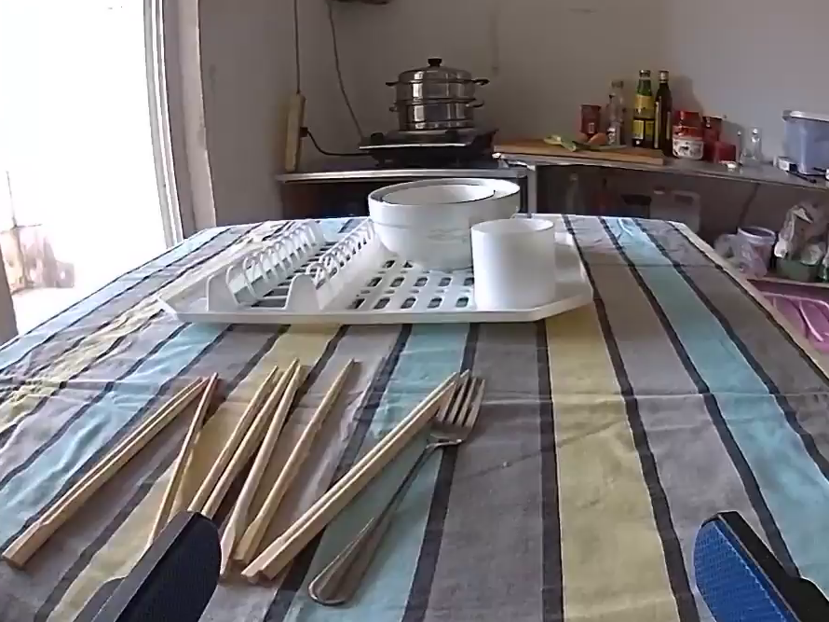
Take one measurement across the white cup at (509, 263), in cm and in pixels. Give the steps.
Real size ≈ 6.4 cm
Endpoints: (473, 265), (555, 261)
Size in pixels = √((555 - 473)² + (265 - 261)²) = 82 px
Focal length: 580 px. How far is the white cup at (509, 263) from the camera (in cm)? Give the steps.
Distance from the camera = focal length · real size / size in pixels = 580 · 6.4 / 82 = 45.3 cm
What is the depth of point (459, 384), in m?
0.353
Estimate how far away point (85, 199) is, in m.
2.542
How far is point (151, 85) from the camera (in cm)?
121.9
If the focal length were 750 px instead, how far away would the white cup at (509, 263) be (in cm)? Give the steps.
Distance from the camera = focal length · real size / size in pixels = 750 · 6.4 / 82 = 58.5 cm
